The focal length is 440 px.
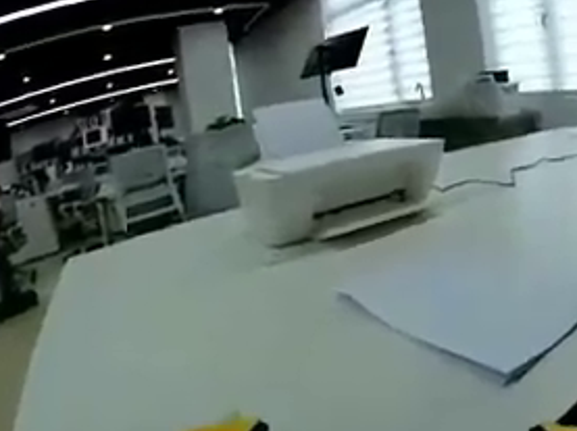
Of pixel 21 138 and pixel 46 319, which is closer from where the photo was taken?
pixel 46 319

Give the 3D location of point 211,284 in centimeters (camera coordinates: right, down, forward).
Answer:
(-13.5, 11.5, 74.5)

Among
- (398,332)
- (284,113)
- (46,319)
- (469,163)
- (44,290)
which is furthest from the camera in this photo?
(44,290)

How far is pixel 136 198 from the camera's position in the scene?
314.3 cm

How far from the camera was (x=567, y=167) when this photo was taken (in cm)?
106.2

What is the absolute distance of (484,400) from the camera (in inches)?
12.53

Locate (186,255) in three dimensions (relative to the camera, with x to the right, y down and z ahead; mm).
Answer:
(-229, 85, 959)

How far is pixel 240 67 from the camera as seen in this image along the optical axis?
685.5 centimetres

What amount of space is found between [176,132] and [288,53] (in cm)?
191.1

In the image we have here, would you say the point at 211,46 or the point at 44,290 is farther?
the point at 211,46

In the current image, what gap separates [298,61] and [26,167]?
4358 mm

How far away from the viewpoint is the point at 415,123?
2.768 meters

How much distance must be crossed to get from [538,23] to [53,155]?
6398 mm

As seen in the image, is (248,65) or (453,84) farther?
(248,65)

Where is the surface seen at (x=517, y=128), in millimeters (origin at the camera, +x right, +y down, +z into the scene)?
(1480, -593, 2569)

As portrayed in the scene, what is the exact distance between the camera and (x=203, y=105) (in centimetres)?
581.1

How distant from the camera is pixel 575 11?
2139 mm

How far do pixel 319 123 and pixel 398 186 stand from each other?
1.002ft

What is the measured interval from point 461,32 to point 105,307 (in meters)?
3.264

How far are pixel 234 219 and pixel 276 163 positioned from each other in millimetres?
265

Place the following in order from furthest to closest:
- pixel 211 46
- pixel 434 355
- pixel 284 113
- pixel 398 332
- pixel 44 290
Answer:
pixel 211 46 > pixel 44 290 > pixel 284 113 > pixel 398 332 > pixel 434 355

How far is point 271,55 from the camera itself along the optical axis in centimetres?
624.9

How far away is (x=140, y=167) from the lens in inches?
131.23
